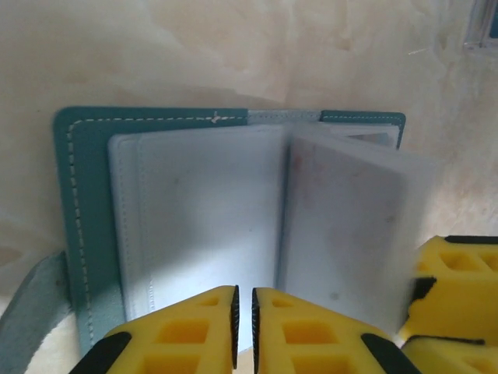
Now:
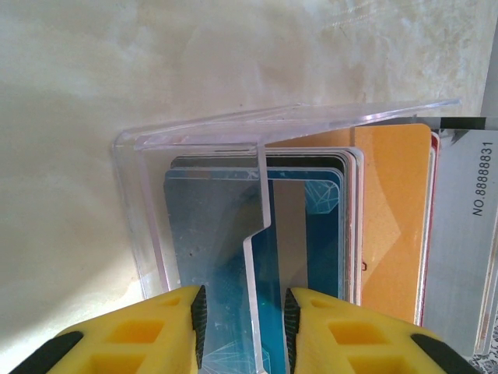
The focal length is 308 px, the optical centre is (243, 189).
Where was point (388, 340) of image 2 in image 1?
on the gripper
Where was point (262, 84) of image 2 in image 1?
out of view
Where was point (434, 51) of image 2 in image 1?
out of view
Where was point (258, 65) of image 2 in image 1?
out of view
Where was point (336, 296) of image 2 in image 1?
on the gripper
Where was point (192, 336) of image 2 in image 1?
on the gripper
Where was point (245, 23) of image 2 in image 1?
out of view
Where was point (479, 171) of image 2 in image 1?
out of view
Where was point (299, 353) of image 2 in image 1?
on the gripper
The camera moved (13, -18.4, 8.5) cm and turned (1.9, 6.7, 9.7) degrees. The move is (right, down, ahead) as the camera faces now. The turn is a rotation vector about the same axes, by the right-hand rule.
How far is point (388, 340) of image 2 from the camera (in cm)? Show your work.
Same point in image 1: it moves with the camera, so can't triangulate
Depth ≈ 6.1 cm
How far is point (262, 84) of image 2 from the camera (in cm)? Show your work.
Same point in image 1: out of view, so can't triangulate
Depth ≈ 13.3 cm
